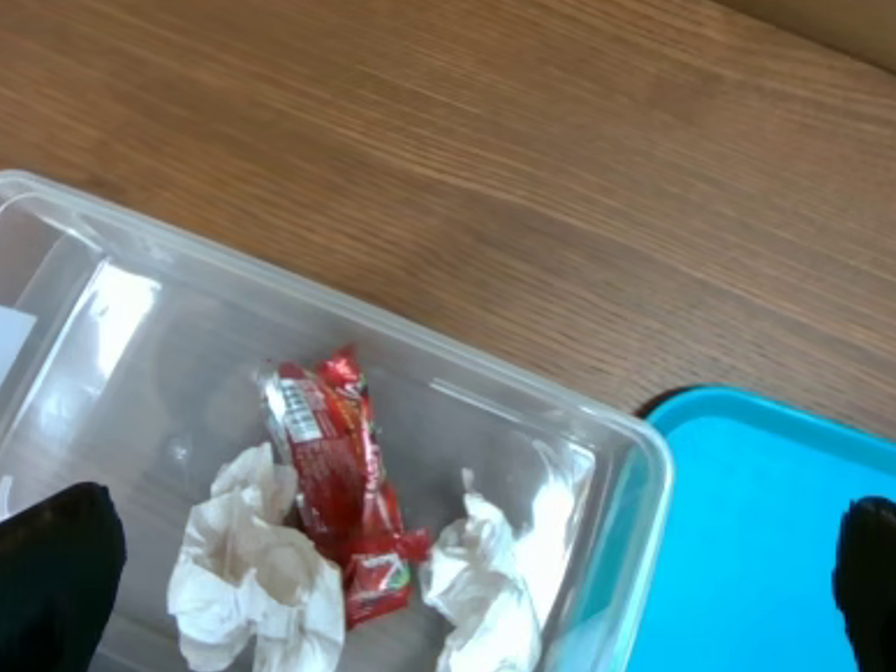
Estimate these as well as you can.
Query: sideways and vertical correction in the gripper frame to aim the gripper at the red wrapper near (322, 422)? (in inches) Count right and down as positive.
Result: [-3, 6]
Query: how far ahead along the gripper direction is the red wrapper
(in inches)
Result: 9
